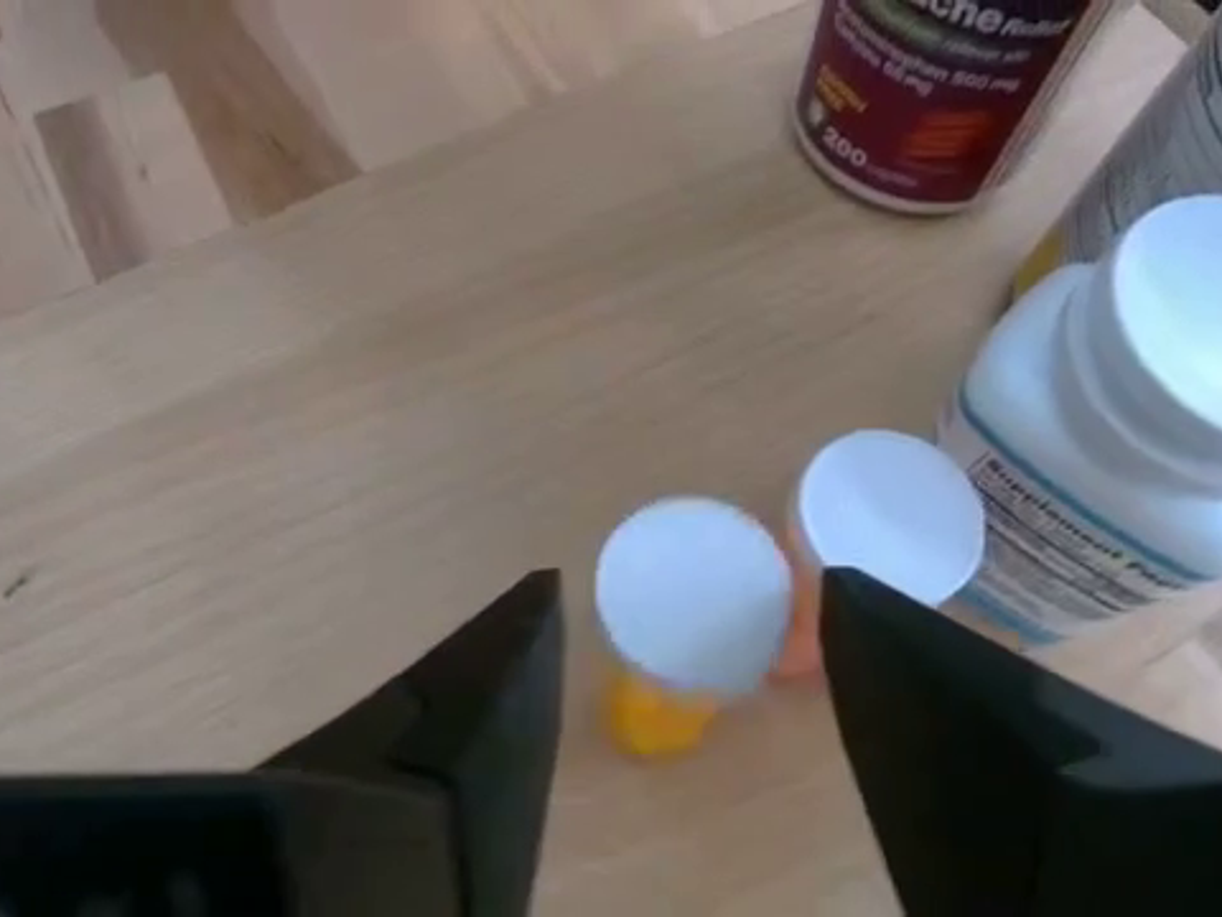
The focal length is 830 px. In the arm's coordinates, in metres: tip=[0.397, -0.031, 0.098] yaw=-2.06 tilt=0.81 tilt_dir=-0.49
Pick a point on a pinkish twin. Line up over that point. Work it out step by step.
Pinkish twin: at (879, 533)
Going straight down, the gripper lands at: (679, 680)
Offset right in the image ≈ 0.023 m
Offset up in the image ≈ 0.009 m
Image right, in the arm's axes = (cos(yaw), sin(yaw)) = (cos(-2.06), sin(-2.06)) = (-0.470, -0.883)
Image up, in the arm's axes = (-sin(yaw), cos(yaw)) = (0.883, -0.470)
Move = offset right × image right + offset up × image up = 0.023 × (-0.470, -0.883) + 0.009 × (0.883, -0.470) = (-0.003, -0.025) m
New position = tip + move = (0.397, -0.031) + (-0.003, -0.025) = (0.394, -0.056) m
Distance to move = √((-0.003)² + (-0.025)²) = 0.025 m
Lined up to begin with (within 0.02 m)? 0.025 ≥ 0.02, so no
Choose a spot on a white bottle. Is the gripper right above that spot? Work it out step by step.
White bottle: at (1172, 411)
Going straight down, the gripper lands at: (679, 680)
Offset right in the image ≈ 0.055 m
Offset up in the image ≈ 0.019 m
Image right, in the arm's axes = (cos(yaw), sin(yaw)) = (cos(-2.06), sin(-2.06)) = (-0.470, -0.883)
Image up, in the arm's axes = (-sin(yaw), cos(yaw)) = (0.883, -0.470)
Move = offset right × image right + offset up × image up = 0.055 × (-0.470, -0.883) + 0.019 × (0.883, -0.470) = (-0.009, -0.057) m
New position = tip + move = (0.397, -0.031) + (-0.009, -0.057) = (0.388, -0.088) m
Distance to move = √((-0.009)² + (-0.057)²) = 0.058 m
Lined up (within 0.02 m)? 0.058 ≥ 0.02, so no
